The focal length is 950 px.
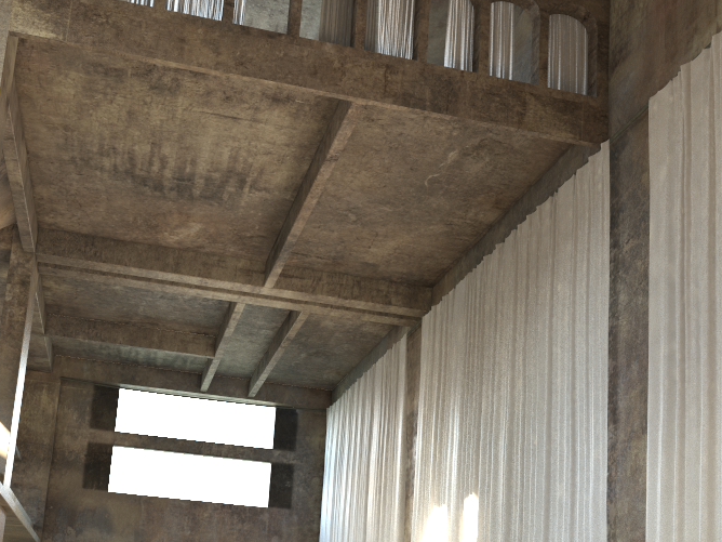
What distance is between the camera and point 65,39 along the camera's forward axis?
40.3ft

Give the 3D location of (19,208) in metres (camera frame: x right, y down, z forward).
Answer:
(-5.95, -1.08, 16.82)

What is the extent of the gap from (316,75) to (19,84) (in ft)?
14.8

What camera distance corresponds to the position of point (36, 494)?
25.5 metres

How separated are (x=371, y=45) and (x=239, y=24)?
182cm

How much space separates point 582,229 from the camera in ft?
45.2

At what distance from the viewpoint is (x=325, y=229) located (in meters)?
18.3

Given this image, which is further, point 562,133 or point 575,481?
point 562,133

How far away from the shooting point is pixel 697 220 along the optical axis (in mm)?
11031

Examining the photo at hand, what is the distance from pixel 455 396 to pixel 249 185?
531 centimetres

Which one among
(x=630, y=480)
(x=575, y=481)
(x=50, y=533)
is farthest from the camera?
(x=50, y=533)

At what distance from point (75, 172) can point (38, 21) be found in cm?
471

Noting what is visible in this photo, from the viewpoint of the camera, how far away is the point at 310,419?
2872 centimetres

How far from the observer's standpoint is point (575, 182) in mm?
14280

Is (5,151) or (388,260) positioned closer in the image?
(5,151)

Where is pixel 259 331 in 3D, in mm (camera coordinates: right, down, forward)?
(-2547, 1510, 24037)

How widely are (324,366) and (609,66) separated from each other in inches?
554

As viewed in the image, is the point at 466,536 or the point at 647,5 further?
the point at 466,536

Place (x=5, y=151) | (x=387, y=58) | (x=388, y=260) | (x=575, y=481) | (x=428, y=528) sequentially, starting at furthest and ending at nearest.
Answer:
(x=388, y=260), (x=428, y=528), (x=5, y=151), (x=387, y=58), (x=575, y=481)

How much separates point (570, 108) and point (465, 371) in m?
5.32

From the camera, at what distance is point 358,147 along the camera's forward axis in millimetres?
15442

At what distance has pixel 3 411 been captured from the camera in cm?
1740

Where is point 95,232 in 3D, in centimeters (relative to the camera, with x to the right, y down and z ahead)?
(-521, -76, 1892)
